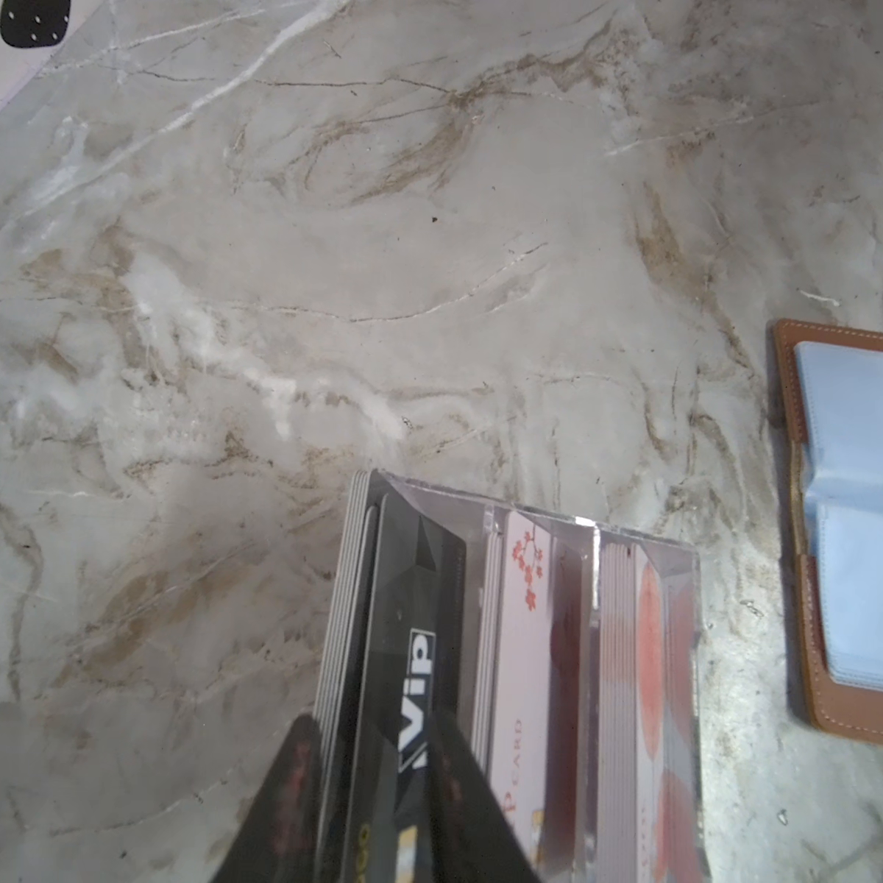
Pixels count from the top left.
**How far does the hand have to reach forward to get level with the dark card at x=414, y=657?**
2.4 centimetres

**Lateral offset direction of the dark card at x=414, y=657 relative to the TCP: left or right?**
right

